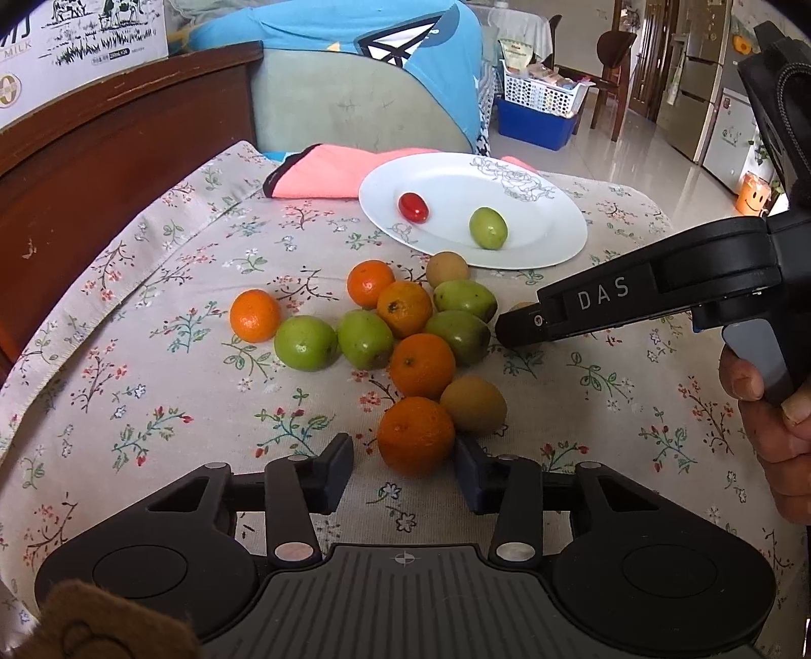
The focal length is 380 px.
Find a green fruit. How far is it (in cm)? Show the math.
Position in the image: (487, 228)
Edge pixels: (469, 228), (508, 228)
Apparent span = 508 − 469 = 39 px
Actual span ≈ 2.9 cm
Distance from the camera = focal length × actual span ÷ apparent span = 380 × 2.9 ÷ 39 = 28.3 cm
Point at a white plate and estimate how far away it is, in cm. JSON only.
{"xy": [532, 243], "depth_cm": 28.5}
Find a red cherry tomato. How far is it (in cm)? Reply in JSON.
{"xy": [412, 206], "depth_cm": 28.3}
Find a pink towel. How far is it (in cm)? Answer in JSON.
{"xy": [324, 175], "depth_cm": 33.1}
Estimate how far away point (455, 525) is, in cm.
14.5
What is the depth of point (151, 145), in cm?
26.5
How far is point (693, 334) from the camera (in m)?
0.23
